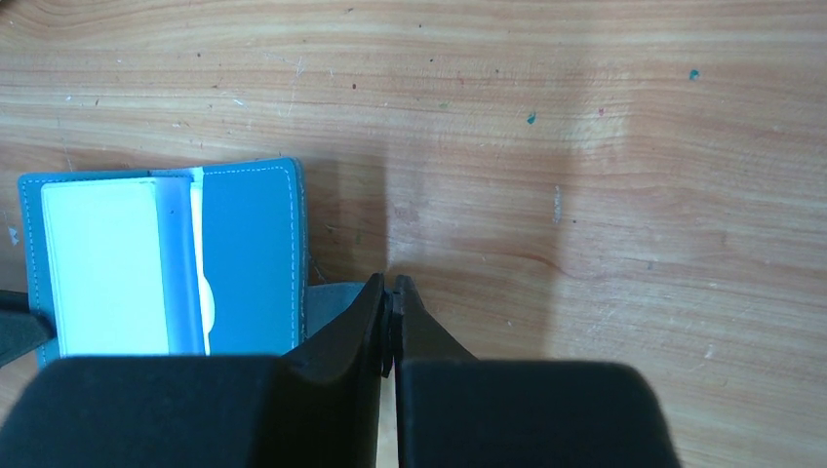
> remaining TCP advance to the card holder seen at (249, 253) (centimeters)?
0.7 centimeters
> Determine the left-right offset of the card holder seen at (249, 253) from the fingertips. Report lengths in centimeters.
left: 5.0 centimeters
